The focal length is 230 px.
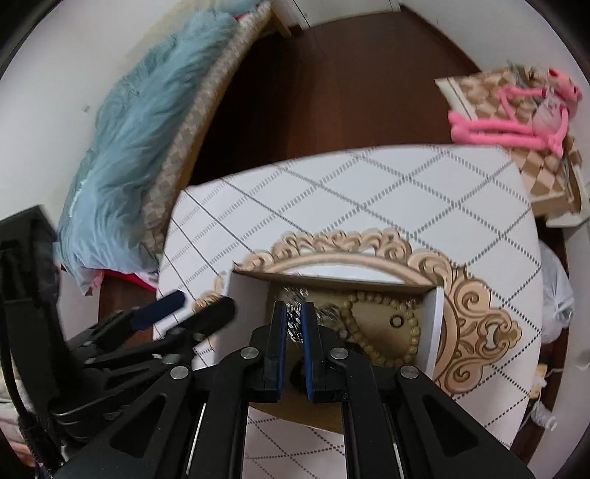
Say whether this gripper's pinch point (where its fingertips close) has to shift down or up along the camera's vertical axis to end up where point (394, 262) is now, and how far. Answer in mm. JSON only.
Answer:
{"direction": "up", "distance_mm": 25}

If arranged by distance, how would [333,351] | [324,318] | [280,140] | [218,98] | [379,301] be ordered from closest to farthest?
1. [333,351]
2. [379,301]
3. [324,318]
4. [218,98]
5. [280,140]

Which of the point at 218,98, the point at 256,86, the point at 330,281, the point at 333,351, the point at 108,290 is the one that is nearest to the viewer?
the point at 333,351

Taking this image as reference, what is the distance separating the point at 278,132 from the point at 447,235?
99.2cm

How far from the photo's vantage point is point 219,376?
64mm

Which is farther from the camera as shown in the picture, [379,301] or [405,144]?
[405,144]

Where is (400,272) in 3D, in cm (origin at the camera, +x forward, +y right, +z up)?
(20.4, 10.4, -2.2)

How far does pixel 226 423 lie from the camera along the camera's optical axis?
4.5 cm

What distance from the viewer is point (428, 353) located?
0.392 feet

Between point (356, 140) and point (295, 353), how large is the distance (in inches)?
32.24

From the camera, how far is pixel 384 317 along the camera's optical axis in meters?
0.20

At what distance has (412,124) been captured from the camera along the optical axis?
2.298 ft

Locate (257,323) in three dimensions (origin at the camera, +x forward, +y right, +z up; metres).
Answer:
(0.243, -0.040, -0.081)

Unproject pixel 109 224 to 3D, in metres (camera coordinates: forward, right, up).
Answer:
(0.363, -0.390, 0.056)

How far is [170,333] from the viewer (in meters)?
0.10

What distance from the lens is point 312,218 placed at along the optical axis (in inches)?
10.34

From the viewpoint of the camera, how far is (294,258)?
0.26 meters

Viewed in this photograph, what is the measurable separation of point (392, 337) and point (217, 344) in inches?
6.49

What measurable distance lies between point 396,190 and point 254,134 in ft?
3.39

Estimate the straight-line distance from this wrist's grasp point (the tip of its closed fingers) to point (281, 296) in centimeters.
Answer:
12.4

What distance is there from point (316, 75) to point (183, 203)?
1137mm

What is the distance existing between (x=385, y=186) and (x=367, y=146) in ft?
2.12

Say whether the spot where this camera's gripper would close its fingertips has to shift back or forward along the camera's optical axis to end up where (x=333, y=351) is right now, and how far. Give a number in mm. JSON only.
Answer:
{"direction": "back", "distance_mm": 50}

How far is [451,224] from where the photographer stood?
0.19 metres

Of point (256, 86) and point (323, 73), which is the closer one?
point (323, 73)

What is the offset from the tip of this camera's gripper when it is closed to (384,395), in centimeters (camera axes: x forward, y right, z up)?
(-6.8, 3.0, -1.3)

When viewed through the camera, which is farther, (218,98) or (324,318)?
(218,98)
